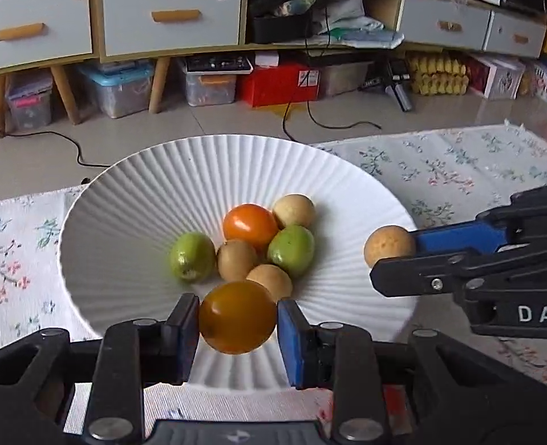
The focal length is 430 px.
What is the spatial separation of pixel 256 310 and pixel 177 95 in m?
1.173

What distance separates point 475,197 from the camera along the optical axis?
0.370 metres

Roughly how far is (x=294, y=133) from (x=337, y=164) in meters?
0.826

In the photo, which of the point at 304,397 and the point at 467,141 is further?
the point at 467,141

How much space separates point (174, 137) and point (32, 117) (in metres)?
0.402

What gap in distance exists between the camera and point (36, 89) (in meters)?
0.943

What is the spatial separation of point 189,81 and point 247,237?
0.986 metres

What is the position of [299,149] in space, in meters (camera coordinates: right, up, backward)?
(0.020, 0.054, -0.314)

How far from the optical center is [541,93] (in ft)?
5.629

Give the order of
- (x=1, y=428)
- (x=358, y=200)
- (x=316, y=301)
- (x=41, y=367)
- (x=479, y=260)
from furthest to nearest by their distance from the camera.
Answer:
(x=358, y=200) → (x=316, y=301) → (x=479, y=260) → (x=41, y=367) → (x=1, y=428)

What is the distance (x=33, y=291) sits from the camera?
23.1 cm

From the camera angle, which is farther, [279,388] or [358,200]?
[358,200]

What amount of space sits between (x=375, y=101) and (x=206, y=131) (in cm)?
60.0

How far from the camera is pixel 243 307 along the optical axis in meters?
0.142

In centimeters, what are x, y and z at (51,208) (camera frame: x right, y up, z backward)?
(-16.5, 0.9, -28.7)

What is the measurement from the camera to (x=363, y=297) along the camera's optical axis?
22.5cm

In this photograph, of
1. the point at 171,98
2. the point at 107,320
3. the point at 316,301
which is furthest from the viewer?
the point at 171,98

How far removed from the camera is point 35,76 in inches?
37.35

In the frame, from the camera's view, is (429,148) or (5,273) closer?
(5,273)

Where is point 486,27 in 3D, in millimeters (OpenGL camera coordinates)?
(836, 732, -1365)

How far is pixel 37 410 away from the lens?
0.193 ft

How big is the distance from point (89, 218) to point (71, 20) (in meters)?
0.851

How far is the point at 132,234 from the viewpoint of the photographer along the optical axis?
0.814ft
